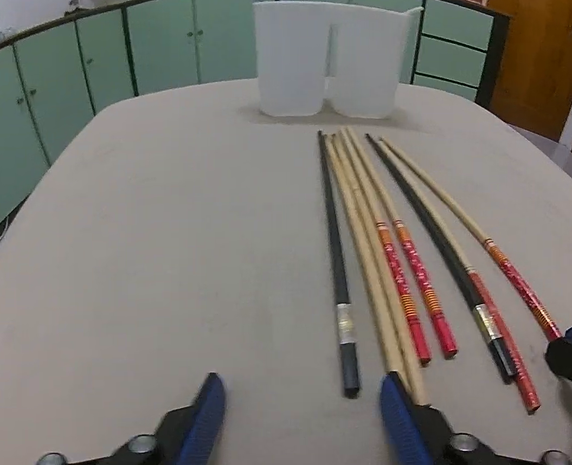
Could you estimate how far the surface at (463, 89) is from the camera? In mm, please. ~1522 millimeters
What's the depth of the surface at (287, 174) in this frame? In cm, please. ~24.0 centimeters
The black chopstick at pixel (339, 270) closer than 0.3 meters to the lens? yes
